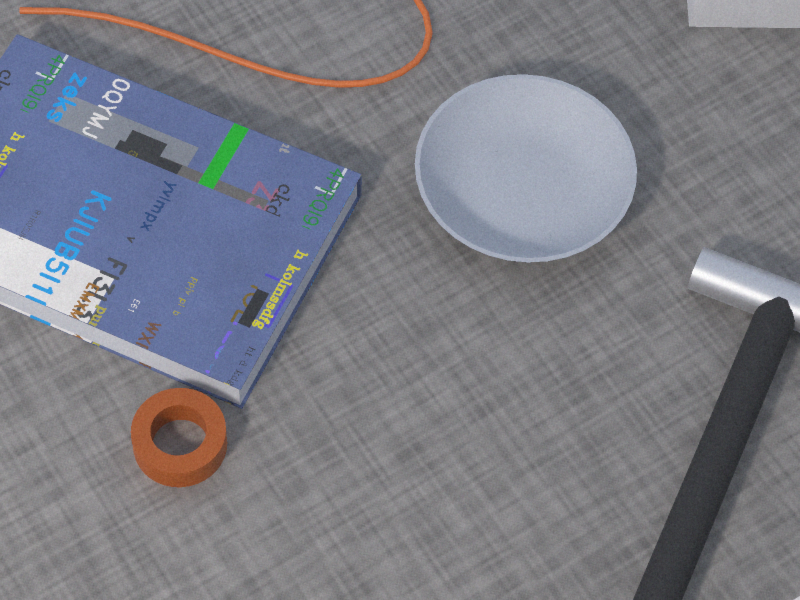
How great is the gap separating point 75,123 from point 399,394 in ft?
0.86

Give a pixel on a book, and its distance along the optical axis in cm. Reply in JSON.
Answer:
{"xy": [156, 221], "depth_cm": 138.5}

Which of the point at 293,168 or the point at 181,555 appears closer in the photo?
the point at 181,555

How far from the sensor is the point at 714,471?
1314mm

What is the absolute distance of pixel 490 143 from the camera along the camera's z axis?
1444mm

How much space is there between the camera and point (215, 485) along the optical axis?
1.33m

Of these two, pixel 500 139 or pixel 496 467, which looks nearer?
pixel 496 467

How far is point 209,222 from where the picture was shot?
1.39 meters

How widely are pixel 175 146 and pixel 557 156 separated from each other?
0.24 meters

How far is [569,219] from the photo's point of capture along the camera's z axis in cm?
141.8

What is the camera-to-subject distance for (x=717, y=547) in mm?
1319

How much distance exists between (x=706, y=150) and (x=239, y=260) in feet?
1.00

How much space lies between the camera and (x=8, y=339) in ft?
4.50

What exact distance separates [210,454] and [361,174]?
8.04 inches

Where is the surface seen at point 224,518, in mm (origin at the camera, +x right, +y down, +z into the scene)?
(-100, 124, 1320)

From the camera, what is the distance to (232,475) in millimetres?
1333

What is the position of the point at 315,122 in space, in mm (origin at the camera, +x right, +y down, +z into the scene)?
(-53, -111, 1453)
